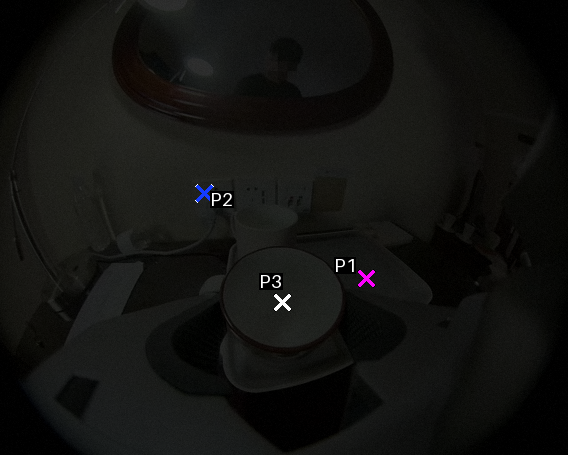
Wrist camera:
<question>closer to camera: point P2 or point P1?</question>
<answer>point P1</answer>
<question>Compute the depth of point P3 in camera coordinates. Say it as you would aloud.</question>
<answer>ninety-five millimetres</answer>
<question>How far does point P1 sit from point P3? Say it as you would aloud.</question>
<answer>one hundred eighty-five millimetres</answer>
